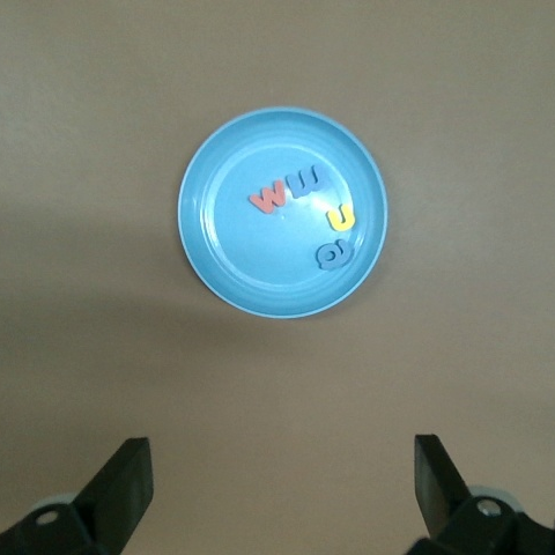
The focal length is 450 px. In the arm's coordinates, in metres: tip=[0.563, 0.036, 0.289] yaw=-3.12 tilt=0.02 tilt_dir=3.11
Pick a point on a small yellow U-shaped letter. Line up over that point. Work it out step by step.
Small yellow U-shaped letter: at (342, 222)
Going straight down, the gripper lands at: (293, 307)
Offset right in the picture: about 0.050 m
Offset up in the picture: about 0.082 m
Picture right, in the arm's axes = (cos(yaw), sin(yaw)) = (cos(-3.12), sin(-3.12)) = (-1.000, -0.022)
Picture up, in the arm's axes = (-sin(yaw), cos(yaw)) = (0.022, -1.000)
Move = offset right * picture right + offset up * picture up = 0.050 * (-1.000, -0.022) + 0.082 * (0.022, -1.000) = (-0.048, -0.083) m
New position = tip + move = (0.563, 0.036) + (-0.048, -0.083) = (0.515, -0.047) m
Distance to move = sqrt((-0.048)^2 + (-0.083)^2) = 0.096 m
Lined up already (within 0.02 m)? 0.096 >= 0.02, so no
